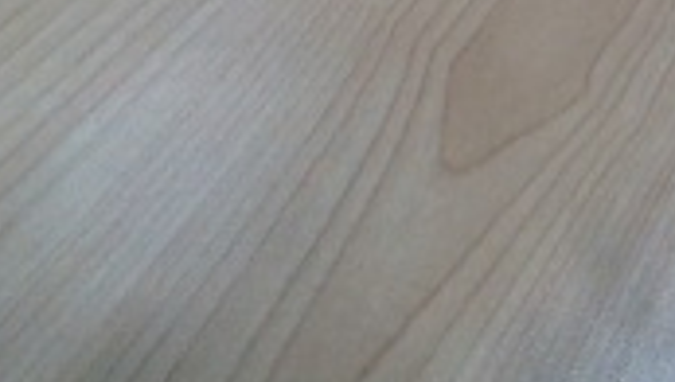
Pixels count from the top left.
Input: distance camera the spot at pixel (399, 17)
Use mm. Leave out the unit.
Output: 160
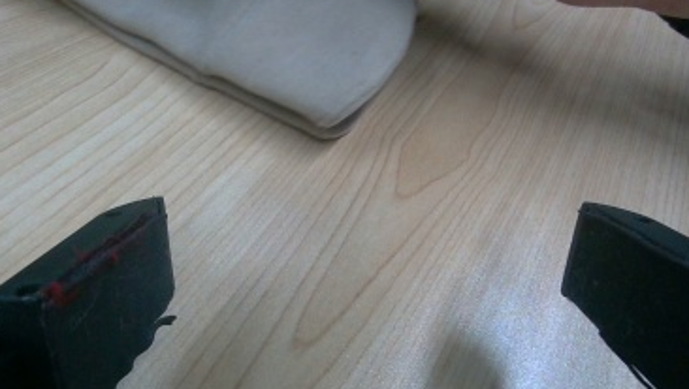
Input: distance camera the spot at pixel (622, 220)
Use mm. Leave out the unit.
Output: 78
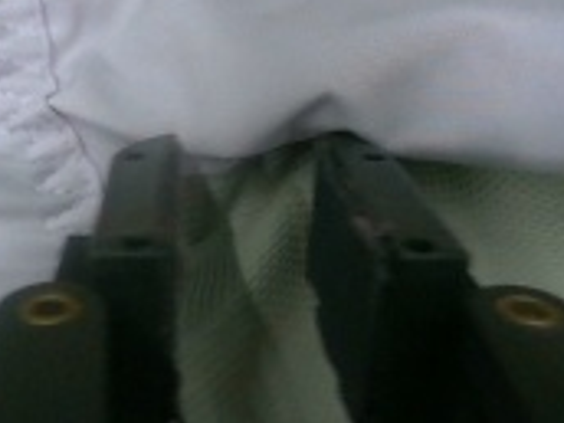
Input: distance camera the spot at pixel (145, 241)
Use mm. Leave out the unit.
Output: 74
